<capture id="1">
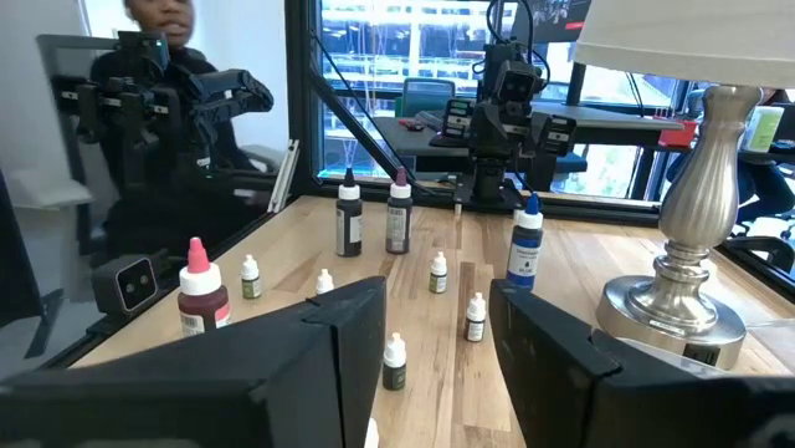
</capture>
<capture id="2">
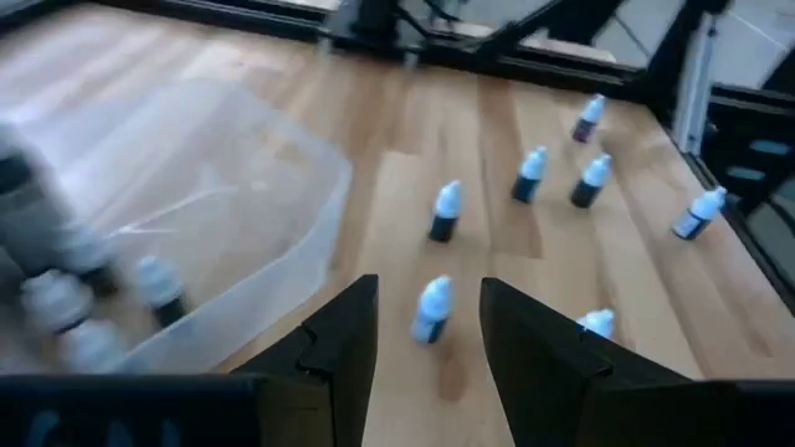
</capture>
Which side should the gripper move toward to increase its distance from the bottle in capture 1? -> right
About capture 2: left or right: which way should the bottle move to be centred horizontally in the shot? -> left
